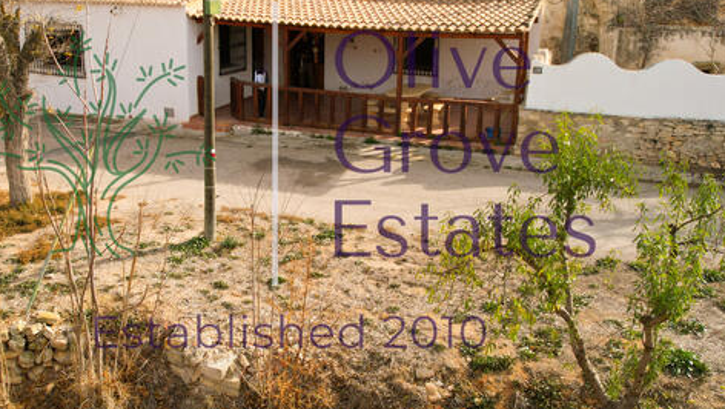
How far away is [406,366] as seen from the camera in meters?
6.90

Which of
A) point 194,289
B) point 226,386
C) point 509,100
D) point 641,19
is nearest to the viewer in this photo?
point 226,386

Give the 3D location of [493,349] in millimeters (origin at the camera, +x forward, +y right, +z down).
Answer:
(7195, 1261, 1409)

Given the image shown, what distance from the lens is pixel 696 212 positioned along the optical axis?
18.2 feet

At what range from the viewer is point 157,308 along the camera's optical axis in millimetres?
7461

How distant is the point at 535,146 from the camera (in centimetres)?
1323

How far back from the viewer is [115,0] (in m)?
13.9

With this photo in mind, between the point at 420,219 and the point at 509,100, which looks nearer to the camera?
the point at 420,219

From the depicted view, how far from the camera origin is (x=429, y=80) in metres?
16.6

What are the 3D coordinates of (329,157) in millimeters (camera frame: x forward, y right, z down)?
(13378, -636, -885)

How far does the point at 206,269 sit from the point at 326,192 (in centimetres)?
344

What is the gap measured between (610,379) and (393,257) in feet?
11.3

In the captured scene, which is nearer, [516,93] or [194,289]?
[194,289]

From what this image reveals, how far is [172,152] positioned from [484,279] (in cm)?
721

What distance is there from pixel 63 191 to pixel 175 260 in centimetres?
353

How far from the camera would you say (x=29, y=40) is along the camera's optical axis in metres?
9.35

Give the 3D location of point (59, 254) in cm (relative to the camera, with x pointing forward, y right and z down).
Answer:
(882, -388, 64)

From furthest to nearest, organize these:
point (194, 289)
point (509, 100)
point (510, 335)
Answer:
point (509, 100)
point (194, 289)
point (510, 335)

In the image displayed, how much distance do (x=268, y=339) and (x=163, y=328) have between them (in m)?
1.11

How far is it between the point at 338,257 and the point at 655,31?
13058 millimetres

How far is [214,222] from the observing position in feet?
30.1

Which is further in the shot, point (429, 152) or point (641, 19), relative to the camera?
point (641, 19)

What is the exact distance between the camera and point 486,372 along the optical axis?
6.92m
